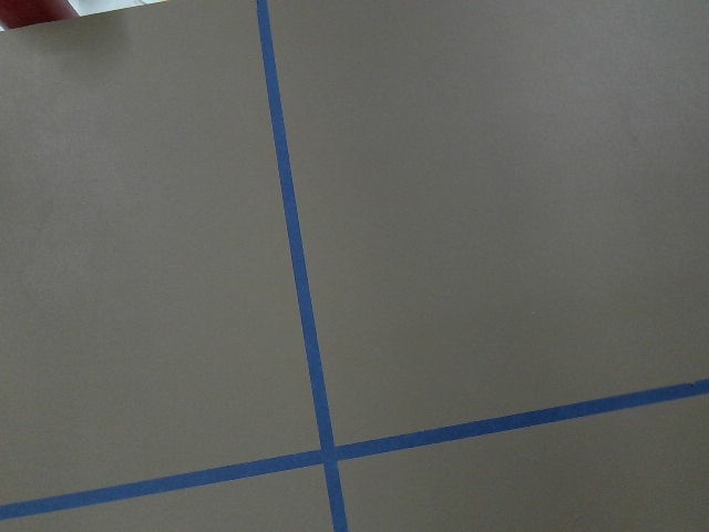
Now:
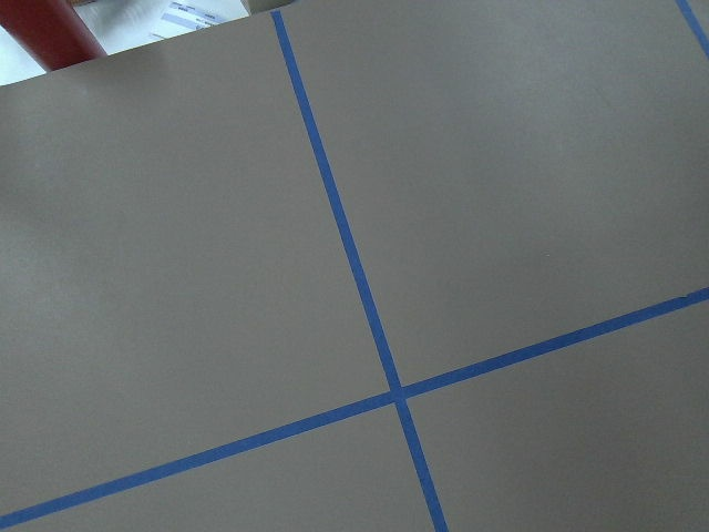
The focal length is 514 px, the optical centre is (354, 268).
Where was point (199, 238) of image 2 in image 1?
[133, 240]
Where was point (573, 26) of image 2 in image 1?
[605, 40]
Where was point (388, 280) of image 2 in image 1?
[339, 318]
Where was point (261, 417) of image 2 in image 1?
[170, 457]
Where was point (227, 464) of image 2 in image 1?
[123, 506]
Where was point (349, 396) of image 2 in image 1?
[273, 447]
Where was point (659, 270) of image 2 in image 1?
[665, 349]
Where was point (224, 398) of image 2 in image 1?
[131, 429]
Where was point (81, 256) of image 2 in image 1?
[1, 243]
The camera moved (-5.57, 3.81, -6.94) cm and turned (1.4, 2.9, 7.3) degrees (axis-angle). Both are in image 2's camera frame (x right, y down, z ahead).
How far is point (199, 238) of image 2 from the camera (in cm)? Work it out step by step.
Match in image 1: (133, 240)
Lens distortion: small
With the camera's turn undone = (133, 240) rotated by (-1.4, -2.9, -7.3) degrees = (101, 283)
Parallax in x = 101 - 199 = -98 px
Pixels from centre = 101 - 354 = -253 px
Depth = (focal length * move right - pixels from centre * move ahead) / parallax = (514 * (-5.57) - (-253) * (-6.94)) / (-98) = (-2862.98 - 1755.82) / (-98) = -4618.8 / (-98) = 47.1 cm
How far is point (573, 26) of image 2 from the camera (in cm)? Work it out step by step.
Match in image 1: (605, 40)
Lens distortion: small
With the camera's turn undone = (605, 40) rotated by (-1.4, -2.9, -7.3) degrees = (542, 32)
Parallax in x = 542 - 573 = -31 px
Pixels from centre = 542 - 354 = 188 px
Depth = (focal length * move right - pixels from centre * move ahead) / parallax = (514 * (-5.57) - 188 * (-6.94)) / (-31) = (-2862.98 - (-1304.72)) / (-31) = -1558.26 / (-31) = 50.3 cm
